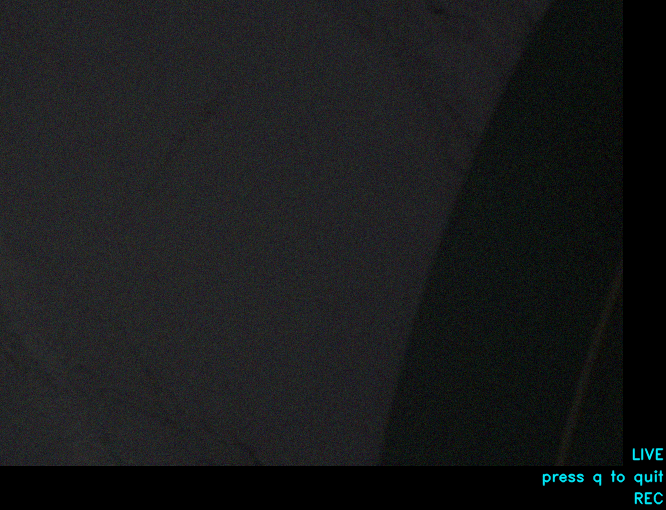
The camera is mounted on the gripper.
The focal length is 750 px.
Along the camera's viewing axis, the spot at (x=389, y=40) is 0.15 m out.
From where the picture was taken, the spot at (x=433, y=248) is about 0.15 m away.
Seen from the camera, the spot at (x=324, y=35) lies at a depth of 0.15 m.
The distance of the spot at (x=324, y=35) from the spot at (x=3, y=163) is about 0.07 m.
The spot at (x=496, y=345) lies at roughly 0.14 m from the camera.
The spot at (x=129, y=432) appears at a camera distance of 0.14 m.
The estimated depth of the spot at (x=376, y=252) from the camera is 0.15 m.
